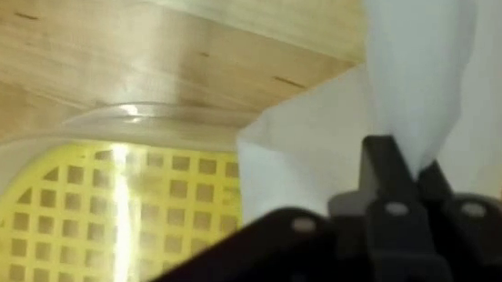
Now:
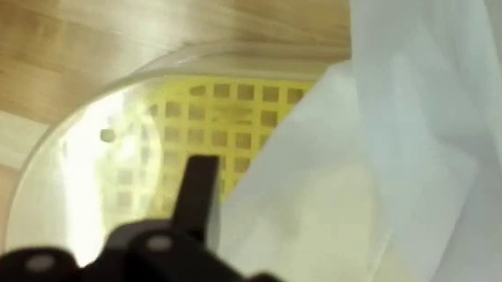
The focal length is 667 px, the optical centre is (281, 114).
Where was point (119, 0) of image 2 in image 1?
[31, 53]
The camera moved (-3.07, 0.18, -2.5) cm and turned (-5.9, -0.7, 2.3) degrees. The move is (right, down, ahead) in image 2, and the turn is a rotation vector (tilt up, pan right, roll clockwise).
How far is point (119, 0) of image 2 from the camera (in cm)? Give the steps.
In image 1: (31, 53)
Lens distortion: small
With the camera's turn undone = (31, 53) rotated by (5.9, 0.7, -2.3) degrees = (33, -7)
Disparity in x = 33 − 119 = -86 px
Pixels from centre = 33 − 281 = -248 px
Depth = (focal length × move right − pixels from centre × move ahead) ÷ disparity = (667 × (-3.07) − (-248) × (-2.5)) ÷ (-86) = (-2047.69 − 620) ÷ (-86) = -2667.69 ÷ (-86) = 31.0 cm
